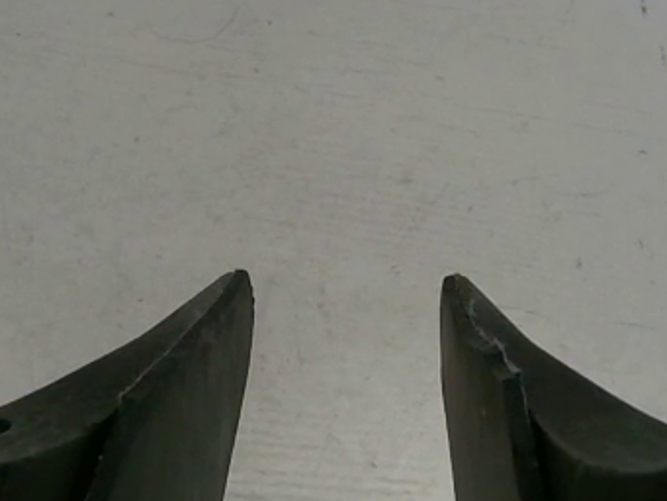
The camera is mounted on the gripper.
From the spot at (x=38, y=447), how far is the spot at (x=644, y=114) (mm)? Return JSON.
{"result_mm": 341}
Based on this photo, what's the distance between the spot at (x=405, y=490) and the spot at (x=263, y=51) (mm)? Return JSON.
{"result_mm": 200}
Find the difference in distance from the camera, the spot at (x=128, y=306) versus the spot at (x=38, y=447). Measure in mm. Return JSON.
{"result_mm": 225}
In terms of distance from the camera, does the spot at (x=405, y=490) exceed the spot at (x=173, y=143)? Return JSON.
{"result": false}
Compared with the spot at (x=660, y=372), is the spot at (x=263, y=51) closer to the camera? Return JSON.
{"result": false}
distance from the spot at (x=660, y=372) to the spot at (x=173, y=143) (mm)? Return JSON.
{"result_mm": 219}
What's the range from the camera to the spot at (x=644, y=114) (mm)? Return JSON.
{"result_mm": 352}
